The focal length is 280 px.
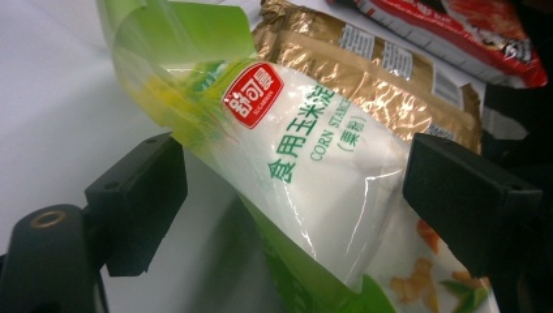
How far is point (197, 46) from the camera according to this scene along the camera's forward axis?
0.461 feet

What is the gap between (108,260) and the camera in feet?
0.24

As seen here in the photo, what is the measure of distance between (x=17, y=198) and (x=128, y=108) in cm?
6.4

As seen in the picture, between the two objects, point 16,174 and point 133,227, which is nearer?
point 133,227

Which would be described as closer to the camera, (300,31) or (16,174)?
(16,174)

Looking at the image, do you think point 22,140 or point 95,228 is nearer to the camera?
point 95,228

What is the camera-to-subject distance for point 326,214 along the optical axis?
0.343ft

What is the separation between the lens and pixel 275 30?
0.20 meters

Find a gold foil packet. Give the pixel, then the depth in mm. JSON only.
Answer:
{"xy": [377, 78], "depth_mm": 194}

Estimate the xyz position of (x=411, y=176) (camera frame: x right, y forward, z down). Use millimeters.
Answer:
(45, 95, 7)

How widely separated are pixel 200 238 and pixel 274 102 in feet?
0.24

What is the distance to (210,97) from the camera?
11.5 centimetres

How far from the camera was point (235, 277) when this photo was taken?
0.431ft

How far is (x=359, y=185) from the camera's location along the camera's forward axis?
0.11 m

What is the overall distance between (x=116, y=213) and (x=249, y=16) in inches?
8.04

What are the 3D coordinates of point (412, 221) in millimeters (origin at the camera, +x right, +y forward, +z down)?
(46, 96, 22)

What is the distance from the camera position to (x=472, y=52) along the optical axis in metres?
0.27

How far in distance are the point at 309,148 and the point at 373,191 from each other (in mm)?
30
